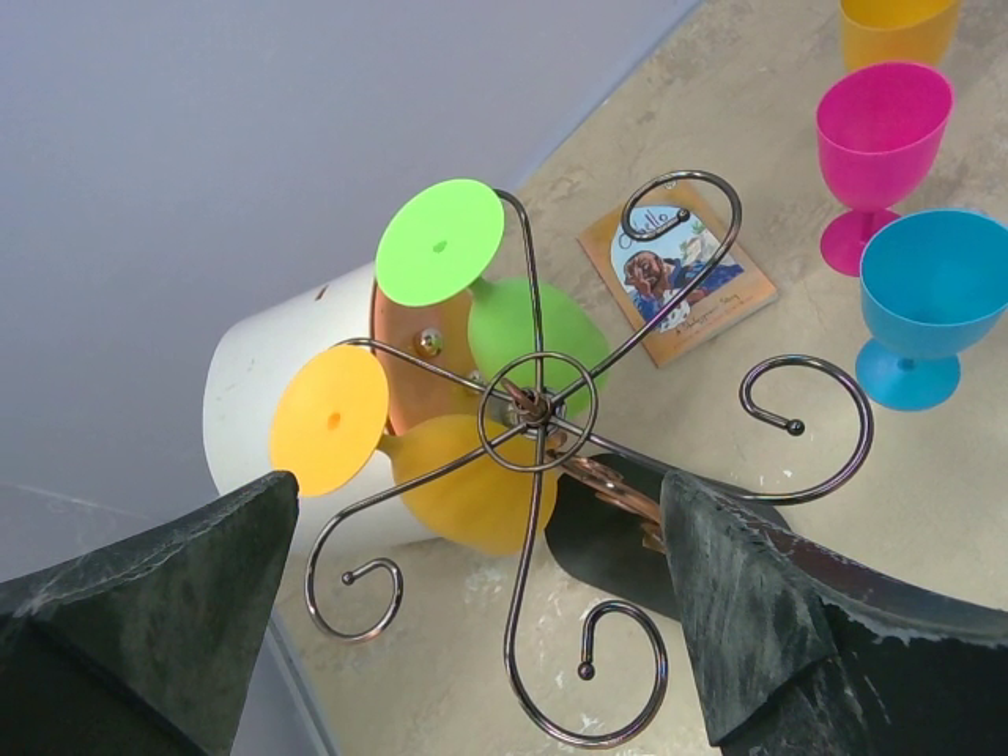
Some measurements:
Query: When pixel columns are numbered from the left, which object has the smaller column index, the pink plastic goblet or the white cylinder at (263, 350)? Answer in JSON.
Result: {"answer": "the white cylinder"}
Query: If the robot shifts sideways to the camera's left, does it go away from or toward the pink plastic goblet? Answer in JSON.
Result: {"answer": "away from"}
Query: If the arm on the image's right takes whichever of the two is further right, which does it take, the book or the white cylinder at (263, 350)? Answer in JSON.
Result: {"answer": "the book"}
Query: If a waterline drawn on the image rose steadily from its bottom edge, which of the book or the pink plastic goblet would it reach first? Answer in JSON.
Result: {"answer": "the book"}
